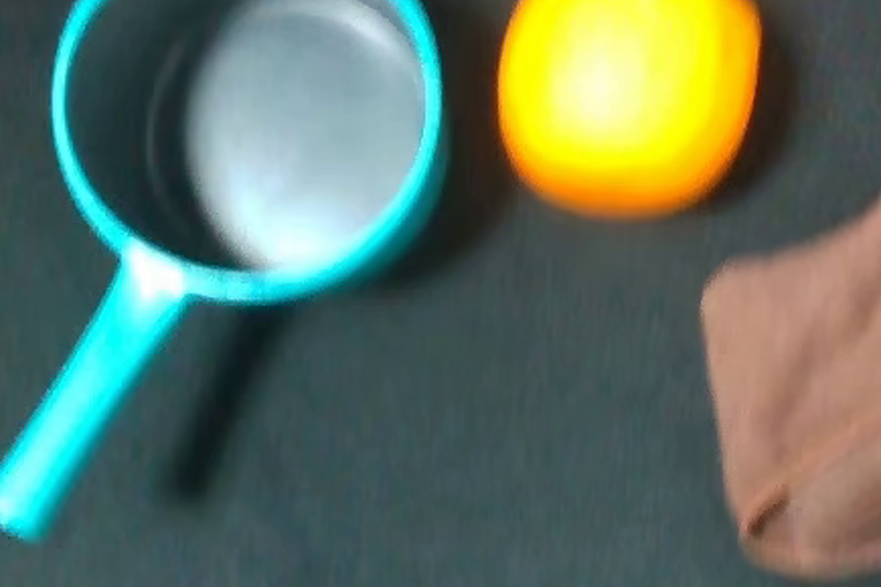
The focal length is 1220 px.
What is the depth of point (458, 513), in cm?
40.0
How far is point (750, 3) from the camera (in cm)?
38.8
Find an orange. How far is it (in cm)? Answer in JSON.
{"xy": [630, 43], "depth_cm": 34.1}
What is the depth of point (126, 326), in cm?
34.9
